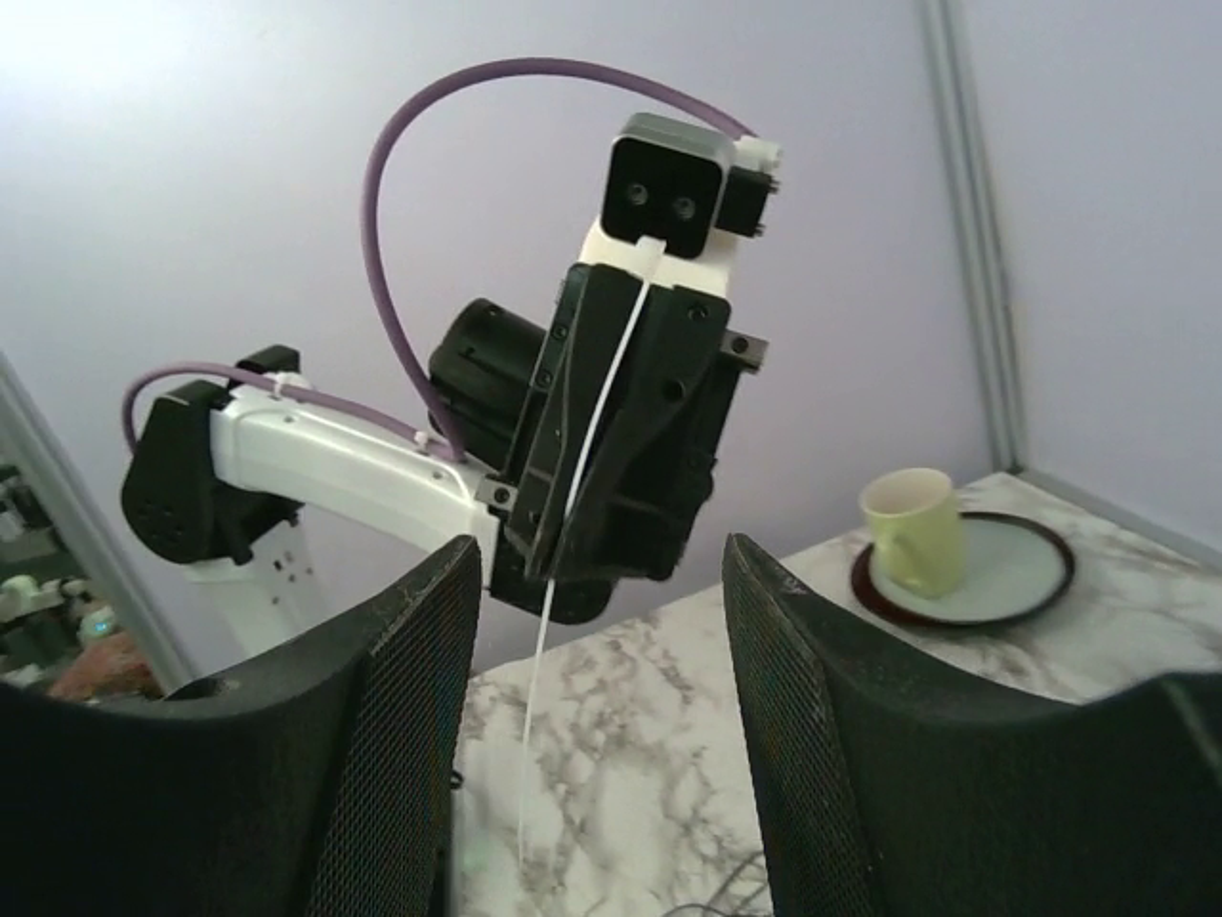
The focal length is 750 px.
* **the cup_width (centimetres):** 8.0
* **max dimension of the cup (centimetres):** 12.4
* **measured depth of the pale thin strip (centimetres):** 27.4
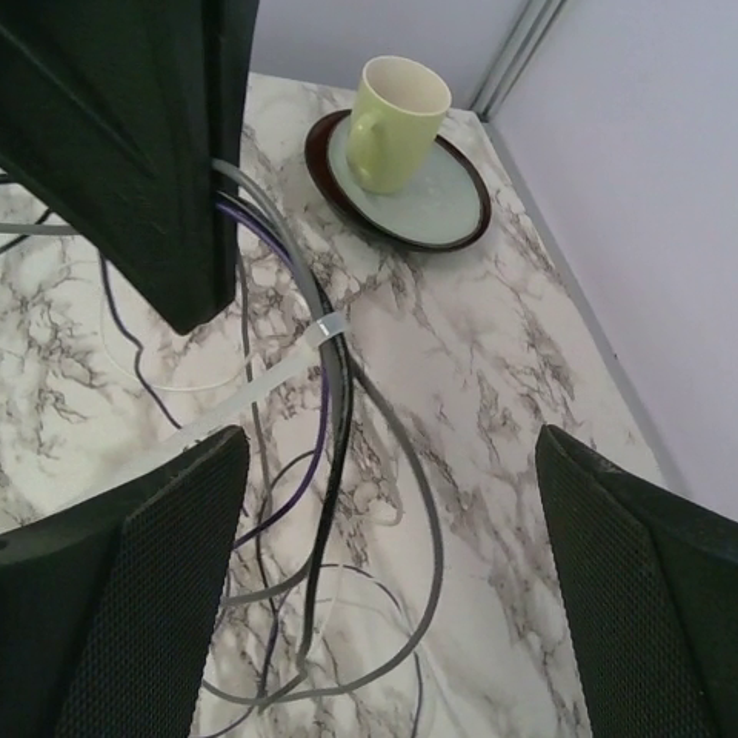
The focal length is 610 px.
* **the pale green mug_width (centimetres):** 7.6
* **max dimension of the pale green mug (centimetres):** 12.2
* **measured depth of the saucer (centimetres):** 62.1
